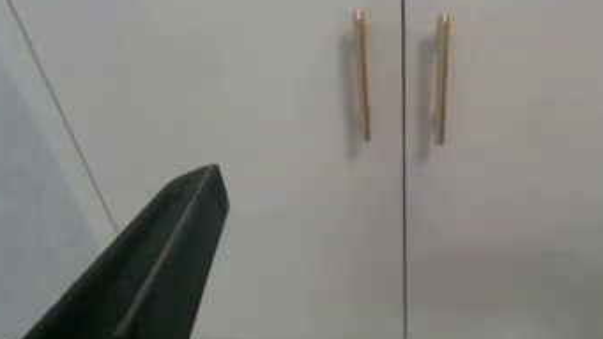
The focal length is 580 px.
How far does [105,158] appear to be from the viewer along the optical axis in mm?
753

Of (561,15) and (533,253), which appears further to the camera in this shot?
(533,253)

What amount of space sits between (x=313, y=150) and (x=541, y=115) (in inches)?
10.31

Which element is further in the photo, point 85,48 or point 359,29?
point 85,48

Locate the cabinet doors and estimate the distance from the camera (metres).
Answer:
(577, 145), 0.602 metres

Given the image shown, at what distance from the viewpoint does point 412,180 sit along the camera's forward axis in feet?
2.236

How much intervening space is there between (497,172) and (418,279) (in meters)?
0.224

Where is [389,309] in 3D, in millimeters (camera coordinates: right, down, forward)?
(136, 216, 853)

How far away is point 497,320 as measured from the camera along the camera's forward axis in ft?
2.701

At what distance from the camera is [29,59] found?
680 mm

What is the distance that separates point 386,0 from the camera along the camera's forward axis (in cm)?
54.8

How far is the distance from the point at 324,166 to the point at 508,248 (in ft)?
0.876

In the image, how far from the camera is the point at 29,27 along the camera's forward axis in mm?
652

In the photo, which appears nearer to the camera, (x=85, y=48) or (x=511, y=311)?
(x=85, y=48)

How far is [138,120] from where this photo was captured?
0.704 metres

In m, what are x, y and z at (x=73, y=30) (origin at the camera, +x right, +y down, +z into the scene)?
(-0.230, -0.141, 0.644)

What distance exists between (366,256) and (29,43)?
1.533 feet

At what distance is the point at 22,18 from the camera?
2.124 feet
